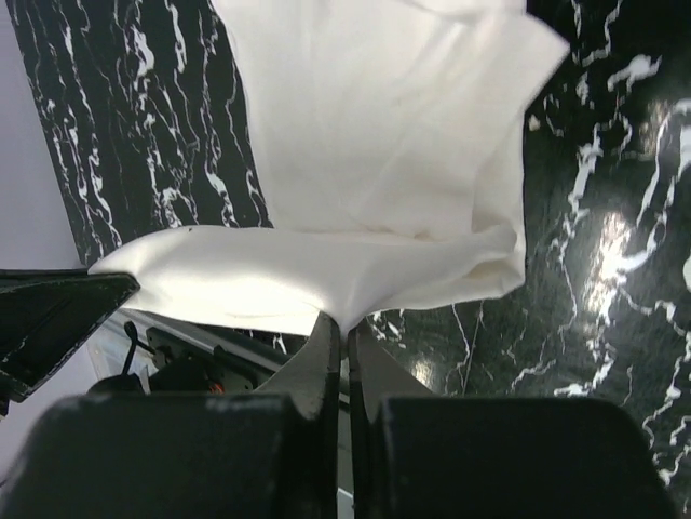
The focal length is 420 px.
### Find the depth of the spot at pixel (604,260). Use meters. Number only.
0.260

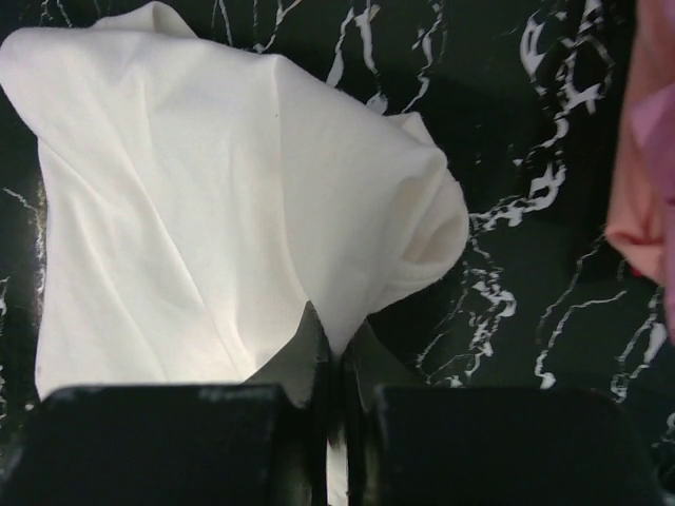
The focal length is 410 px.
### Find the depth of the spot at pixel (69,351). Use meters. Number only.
0.243

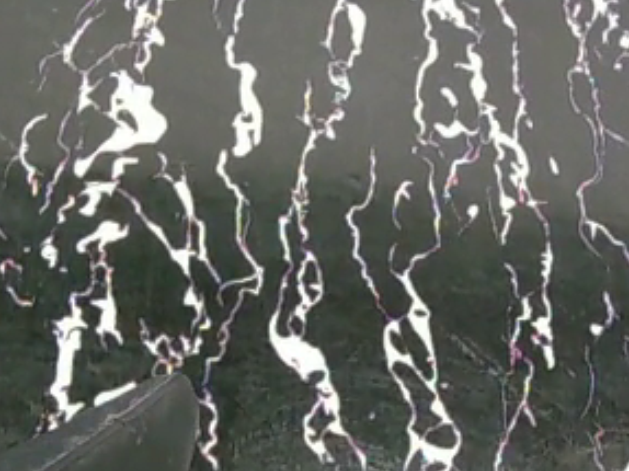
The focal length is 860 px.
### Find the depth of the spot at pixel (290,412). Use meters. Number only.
0.390

